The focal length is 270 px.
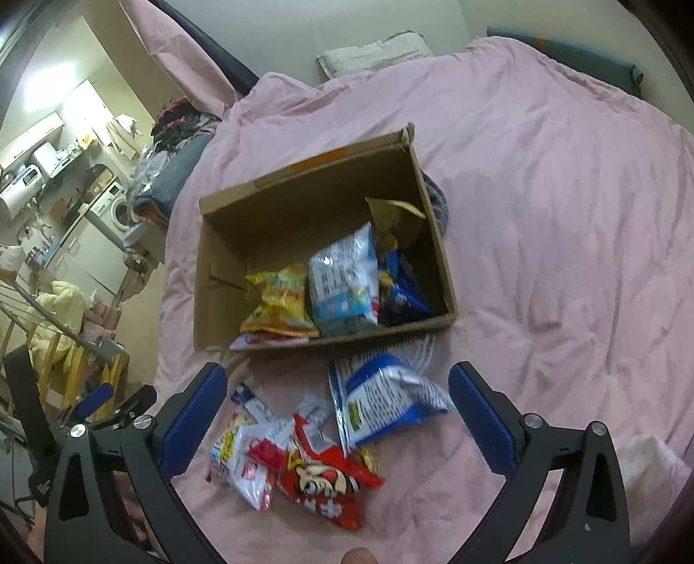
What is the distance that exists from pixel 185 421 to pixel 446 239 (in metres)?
0.34

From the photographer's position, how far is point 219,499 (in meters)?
0.22

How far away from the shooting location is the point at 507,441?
0.191 feet

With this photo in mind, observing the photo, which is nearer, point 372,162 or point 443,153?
point 372,162

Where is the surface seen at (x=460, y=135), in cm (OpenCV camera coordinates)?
(22.9, -29.4, 45.3)

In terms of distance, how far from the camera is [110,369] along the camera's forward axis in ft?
3.36

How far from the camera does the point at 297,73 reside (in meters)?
1.21

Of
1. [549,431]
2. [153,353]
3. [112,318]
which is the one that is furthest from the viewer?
[112,318]

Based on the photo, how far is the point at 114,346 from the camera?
3.853 feet

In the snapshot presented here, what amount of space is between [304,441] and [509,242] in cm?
31.5

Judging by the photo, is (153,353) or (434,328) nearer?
(434,328)

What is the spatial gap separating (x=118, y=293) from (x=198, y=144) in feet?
6.88

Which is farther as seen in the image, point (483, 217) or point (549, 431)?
point (483, 217)

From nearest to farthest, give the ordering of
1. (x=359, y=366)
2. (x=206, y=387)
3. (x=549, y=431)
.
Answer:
(x=549, y=431) < (x=206, y=387) < (x=359, y=366)

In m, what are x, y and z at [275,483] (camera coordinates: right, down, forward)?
(-0.062, 0.181, 0.189)

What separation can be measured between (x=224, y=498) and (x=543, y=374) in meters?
0.36

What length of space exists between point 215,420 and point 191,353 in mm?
137

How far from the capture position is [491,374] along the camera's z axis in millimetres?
223

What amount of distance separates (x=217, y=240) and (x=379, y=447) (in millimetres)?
321

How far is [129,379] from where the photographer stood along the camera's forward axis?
1.18 meters

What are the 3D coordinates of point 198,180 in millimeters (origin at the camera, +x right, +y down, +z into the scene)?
(-370, -259, 574)

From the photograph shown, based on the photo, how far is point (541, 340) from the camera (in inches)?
8.42

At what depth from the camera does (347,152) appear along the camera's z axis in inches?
16.65
